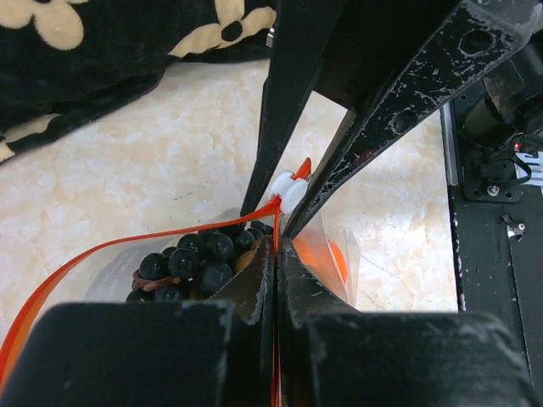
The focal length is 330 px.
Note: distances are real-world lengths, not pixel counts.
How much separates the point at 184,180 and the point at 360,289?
249 mm

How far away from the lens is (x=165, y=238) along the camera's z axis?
1.282ft

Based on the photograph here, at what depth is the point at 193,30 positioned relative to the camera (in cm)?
38.6

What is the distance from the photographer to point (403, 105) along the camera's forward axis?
11.3 cm

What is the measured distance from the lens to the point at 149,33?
365 millimetres

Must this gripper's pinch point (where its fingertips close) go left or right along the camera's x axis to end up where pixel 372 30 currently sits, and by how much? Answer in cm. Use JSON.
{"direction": "right", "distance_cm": 3.2}

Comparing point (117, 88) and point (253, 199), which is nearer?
point (253, 199)

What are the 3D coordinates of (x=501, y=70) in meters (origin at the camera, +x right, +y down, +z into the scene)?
(0.227, -0.134, 0.329)

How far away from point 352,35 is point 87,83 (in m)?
0.378

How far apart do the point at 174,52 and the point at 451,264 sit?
0.421 meters

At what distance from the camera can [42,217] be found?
397 millimetres

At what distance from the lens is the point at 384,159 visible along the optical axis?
430mm

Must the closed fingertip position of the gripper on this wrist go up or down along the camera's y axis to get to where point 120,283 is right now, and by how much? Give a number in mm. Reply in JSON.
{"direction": "down", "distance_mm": 71}

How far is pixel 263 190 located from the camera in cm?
14.9

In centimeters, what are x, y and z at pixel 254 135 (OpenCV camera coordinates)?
(-2.9, -9.1, 43.8)

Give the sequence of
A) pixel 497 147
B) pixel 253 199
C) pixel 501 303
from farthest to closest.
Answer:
1. pixel 497 147
2. pixel 501 303
3. pixel 253 199

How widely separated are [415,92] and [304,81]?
1.47 inches

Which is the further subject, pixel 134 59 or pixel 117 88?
pixel 117 88

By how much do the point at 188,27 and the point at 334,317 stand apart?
0.421 m

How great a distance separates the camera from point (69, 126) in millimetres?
429

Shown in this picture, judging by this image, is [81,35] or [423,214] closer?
[81,35]

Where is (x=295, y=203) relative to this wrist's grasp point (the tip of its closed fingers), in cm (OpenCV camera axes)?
(0.7, -2.0, -1.1)

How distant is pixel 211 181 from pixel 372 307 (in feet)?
0.795

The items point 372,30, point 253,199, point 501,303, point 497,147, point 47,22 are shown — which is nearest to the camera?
point 372,30

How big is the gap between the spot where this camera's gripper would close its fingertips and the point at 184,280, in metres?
0.085

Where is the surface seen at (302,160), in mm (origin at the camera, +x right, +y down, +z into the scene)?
(34, -56, 428)

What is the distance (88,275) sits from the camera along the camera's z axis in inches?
14.79
